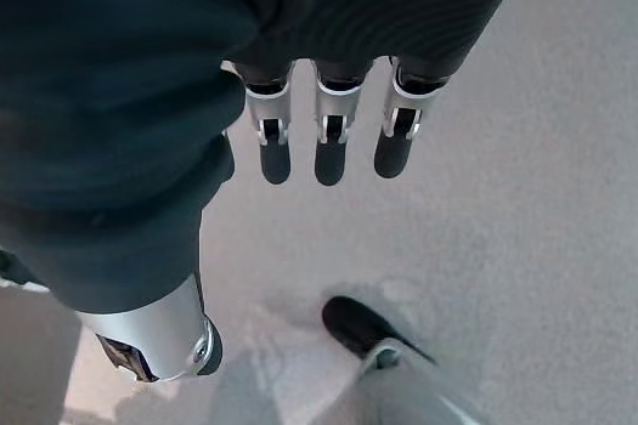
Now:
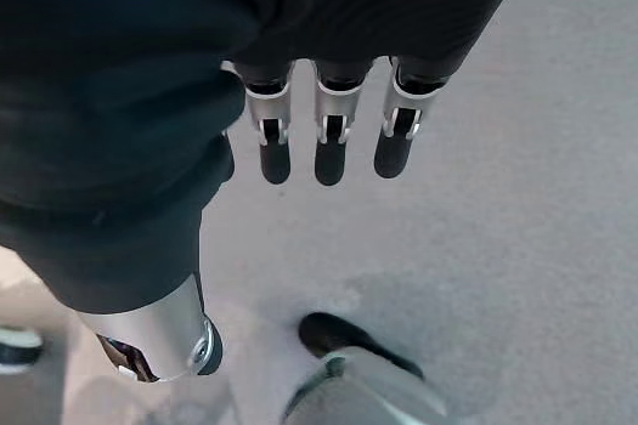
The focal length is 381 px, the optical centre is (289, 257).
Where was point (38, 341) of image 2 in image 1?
hidden
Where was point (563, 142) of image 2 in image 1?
[617, 175]
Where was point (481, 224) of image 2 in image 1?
[523, 238]
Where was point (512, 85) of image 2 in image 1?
[579, 110]
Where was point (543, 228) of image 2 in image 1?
[581, 254]
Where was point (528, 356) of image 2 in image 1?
[541, 371]
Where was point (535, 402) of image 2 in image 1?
[539, 415]
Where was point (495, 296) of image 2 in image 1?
[521, 310]
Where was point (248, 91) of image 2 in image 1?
on the gripper
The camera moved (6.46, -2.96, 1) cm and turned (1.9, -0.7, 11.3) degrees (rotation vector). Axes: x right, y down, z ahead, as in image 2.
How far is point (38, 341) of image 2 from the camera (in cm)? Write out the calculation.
Same point in image 1: hidden, so can't triangulate
Estimated depth ≈ 65.8 cm
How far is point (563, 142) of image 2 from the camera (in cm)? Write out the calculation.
Same point in image 1: (617, 175)
Lens distortion: small
Corrected for the turn = (617, 175) rotated by (-1.9, 0.7, -11.3) degrees = (601, 124)
Parallax in x = 601 - 563 = 38 px
Pixels from centre = 601 - 289 = 312 px
Depth = (focal length * move right - pixels from centre * move ahead) / parallax = (381 * 6.46 - 312 * 1) / 38 = (2461.26 - 312) / 38 = 2149.26 / 38 = 56.6 cm
